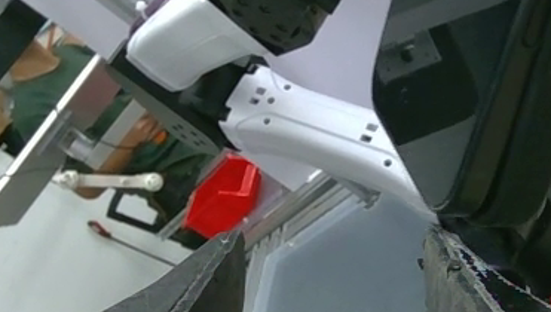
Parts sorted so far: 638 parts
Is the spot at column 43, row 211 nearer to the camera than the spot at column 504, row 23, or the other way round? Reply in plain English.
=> The spot at column 504, row 23 is in front.
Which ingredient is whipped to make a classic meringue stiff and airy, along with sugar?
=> Egg whites
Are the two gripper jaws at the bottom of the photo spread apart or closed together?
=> Spread apart
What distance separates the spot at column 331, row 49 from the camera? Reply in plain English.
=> Maybe 75.6 cm.
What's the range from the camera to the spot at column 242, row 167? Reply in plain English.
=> It's roughly 140.0 cm from the lens.
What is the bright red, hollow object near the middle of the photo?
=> It is a red plastic bin or tray.
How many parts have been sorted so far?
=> 638 parts
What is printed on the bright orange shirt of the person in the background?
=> The shirt is dark green, not orange.
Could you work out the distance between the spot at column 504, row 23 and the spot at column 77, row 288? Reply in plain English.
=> Straight line: 292.1 cm.
